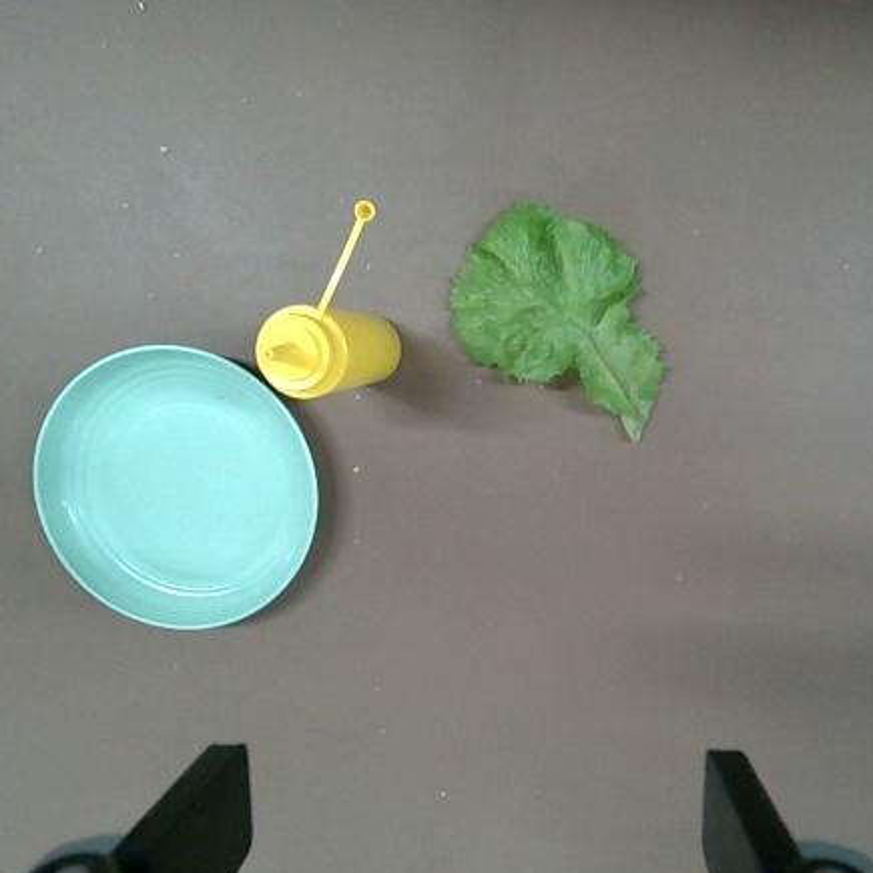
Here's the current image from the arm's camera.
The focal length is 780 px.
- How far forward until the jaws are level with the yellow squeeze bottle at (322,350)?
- about 238 millimeters
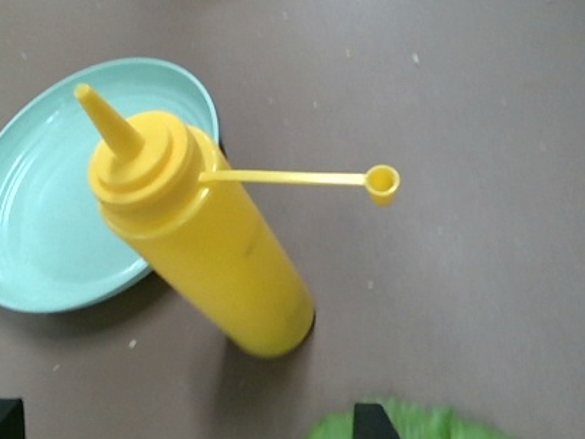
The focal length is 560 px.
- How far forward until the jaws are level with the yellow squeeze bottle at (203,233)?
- about 35 millimeters
